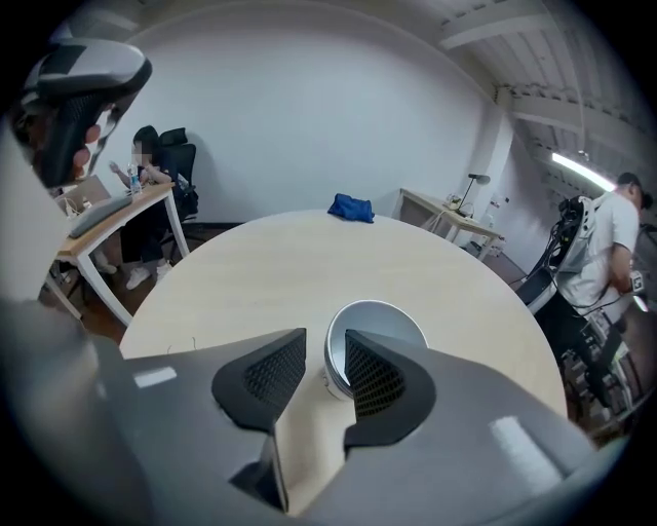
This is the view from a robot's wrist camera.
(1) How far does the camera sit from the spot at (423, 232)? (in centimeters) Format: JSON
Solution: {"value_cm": 55}
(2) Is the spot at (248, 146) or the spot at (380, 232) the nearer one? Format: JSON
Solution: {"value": "spot at (380, 232)"}
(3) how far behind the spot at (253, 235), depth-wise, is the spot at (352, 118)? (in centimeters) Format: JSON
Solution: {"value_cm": 86}
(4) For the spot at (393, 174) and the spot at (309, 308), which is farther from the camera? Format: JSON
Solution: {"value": "spot at (393, 174)"}
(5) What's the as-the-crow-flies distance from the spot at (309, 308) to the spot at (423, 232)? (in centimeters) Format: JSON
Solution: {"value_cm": 55}
